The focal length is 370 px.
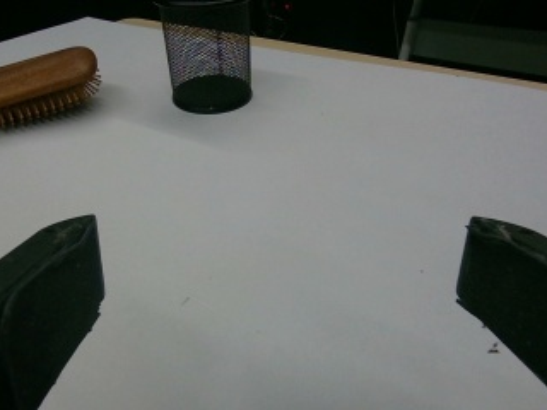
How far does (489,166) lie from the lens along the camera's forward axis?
0.965 ft

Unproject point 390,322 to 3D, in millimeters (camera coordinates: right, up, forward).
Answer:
(58, -58, 189)

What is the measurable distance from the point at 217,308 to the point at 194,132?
0.186 m

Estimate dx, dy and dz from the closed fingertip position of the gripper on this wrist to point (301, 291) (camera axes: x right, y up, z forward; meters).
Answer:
(0.015, -0.040, 0.089)

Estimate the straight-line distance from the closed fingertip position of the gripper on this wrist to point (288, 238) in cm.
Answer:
11.9

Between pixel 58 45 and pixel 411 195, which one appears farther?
pixel 58 45

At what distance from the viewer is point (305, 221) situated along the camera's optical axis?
0.796ft

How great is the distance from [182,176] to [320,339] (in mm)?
159

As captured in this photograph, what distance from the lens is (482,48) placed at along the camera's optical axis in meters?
1.535

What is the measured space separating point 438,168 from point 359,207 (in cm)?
8.1

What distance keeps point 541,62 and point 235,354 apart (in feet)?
5.796

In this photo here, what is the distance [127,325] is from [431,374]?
0.474ft

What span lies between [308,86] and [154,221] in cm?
24.3

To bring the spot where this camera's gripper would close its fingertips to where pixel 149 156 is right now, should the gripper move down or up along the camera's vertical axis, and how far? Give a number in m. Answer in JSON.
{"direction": "up", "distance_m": 0.046}

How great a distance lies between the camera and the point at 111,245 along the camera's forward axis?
0.730 ft

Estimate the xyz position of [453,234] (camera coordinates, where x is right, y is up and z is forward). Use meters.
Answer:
(0.110, -0.018, 0.237)

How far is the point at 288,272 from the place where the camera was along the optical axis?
21.1cm

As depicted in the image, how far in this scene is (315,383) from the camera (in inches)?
6.47

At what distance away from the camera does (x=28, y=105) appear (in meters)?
0.324

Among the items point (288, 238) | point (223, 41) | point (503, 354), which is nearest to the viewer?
point (503, 354)

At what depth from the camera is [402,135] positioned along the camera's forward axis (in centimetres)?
32.6

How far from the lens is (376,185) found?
0.897 feet

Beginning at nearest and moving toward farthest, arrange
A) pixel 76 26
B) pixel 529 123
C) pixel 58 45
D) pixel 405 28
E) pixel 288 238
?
pixel 288 238 < pixel 529 123 < pixel 58 45 < pixel 76 26 < pixel 405 28

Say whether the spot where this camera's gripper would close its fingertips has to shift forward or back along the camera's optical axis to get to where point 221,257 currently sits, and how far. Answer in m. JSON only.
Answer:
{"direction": "forward", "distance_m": 0.105}

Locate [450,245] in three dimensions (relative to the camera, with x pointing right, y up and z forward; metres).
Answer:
(0.105, -0.024, 0.230)

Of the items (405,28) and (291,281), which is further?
(405,28)
